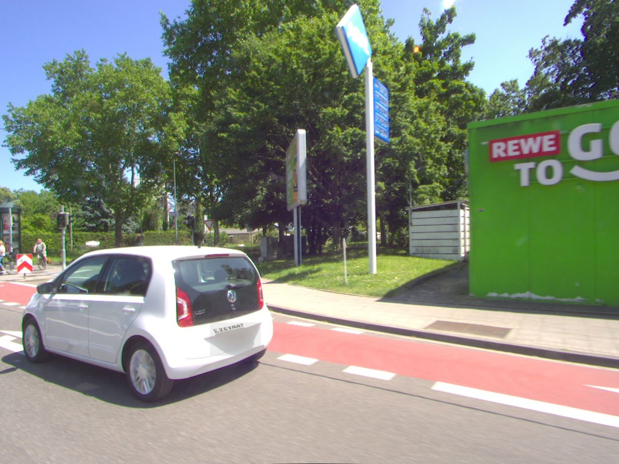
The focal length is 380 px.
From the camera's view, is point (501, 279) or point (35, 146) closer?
point (501, 279)

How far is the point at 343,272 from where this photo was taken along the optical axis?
13041mm

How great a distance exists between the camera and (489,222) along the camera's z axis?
27.1 ft

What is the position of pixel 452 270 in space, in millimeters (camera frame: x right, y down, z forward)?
(5066, 1332, 13367)

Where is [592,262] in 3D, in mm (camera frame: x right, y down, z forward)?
(5468, 573, 7260)

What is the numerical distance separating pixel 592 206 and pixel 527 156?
1486 mm

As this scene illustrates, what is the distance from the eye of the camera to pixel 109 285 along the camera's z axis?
14.0 ft

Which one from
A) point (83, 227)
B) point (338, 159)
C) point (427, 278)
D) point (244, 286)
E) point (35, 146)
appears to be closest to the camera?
point (244, 286)

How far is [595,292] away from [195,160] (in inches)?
1760

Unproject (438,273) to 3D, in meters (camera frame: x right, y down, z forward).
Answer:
(4.15, 1.29, 12.13)

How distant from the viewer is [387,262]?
1449cm

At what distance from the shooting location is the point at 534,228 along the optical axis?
7.79 m

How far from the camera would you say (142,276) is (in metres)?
4.22

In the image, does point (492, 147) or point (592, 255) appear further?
point (492, 147)

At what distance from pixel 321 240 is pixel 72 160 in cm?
2253

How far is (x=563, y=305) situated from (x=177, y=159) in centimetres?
4236

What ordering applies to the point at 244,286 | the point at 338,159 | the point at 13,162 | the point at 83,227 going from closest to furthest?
the point at 244,286
the point at 338,159
the point at 13,162
the point at 83,227

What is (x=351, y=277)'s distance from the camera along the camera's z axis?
11.6 metres

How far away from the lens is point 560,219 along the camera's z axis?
24.8ft

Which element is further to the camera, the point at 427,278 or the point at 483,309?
the point at 427,278

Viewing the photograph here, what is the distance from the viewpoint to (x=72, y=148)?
119ft

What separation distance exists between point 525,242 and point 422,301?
8.01ft

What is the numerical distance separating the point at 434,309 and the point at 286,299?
11.8 ft
